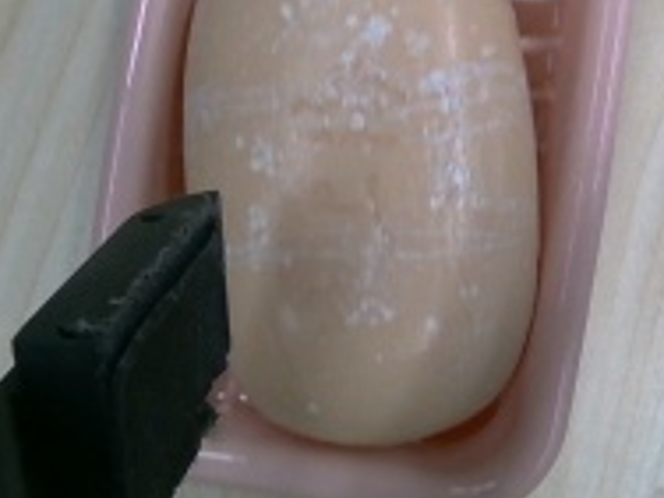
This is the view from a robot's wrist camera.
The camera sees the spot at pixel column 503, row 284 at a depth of 4.7 inches.
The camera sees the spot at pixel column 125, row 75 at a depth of 5.3 inches.
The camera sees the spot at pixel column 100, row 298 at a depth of 3.0 inches.
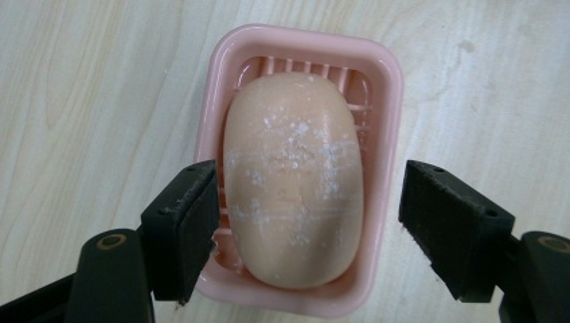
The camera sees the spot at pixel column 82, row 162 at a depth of 6.4 inches.
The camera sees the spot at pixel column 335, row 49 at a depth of 5.1 inches.
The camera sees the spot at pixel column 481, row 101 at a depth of 6.1 inches.
